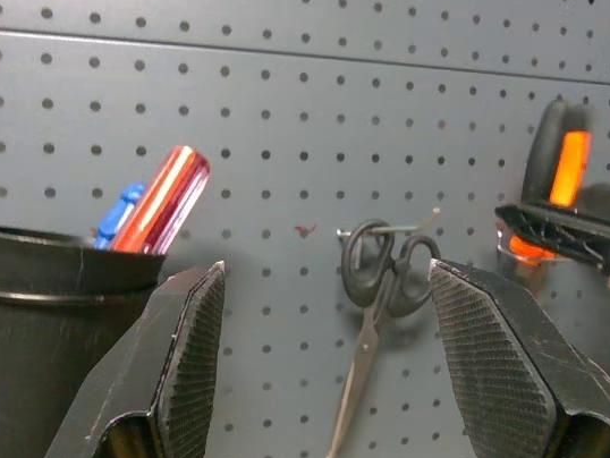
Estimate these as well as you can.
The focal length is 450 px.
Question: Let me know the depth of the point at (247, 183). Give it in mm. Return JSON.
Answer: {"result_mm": 284}

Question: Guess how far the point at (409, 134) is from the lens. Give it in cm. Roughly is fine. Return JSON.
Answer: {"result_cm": 31}

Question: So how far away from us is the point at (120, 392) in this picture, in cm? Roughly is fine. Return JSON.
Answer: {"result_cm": 6}

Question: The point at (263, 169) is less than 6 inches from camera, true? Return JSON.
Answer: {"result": false}

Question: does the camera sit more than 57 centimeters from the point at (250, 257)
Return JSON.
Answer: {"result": false}

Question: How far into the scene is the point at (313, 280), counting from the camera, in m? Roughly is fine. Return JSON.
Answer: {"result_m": 0.30}

